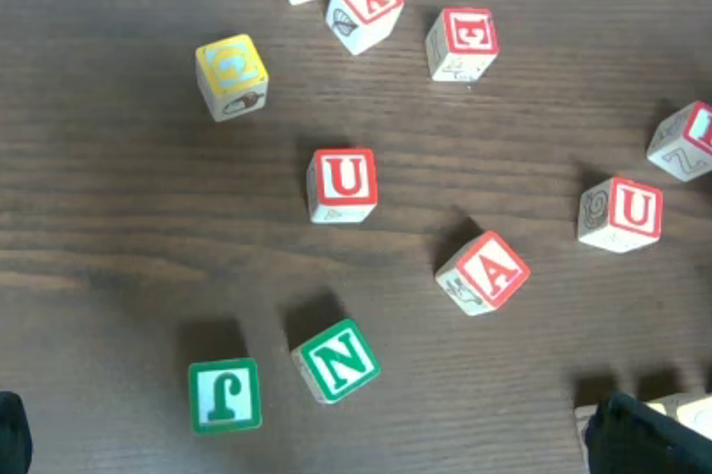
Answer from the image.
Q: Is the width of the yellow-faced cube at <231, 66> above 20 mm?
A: yes
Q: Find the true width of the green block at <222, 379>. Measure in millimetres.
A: 29 mm
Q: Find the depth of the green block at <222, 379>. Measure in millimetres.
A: 253 mm
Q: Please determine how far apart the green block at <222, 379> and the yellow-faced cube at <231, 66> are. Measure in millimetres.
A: 157 mm
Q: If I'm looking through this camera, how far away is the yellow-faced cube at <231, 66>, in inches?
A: 11.7 in
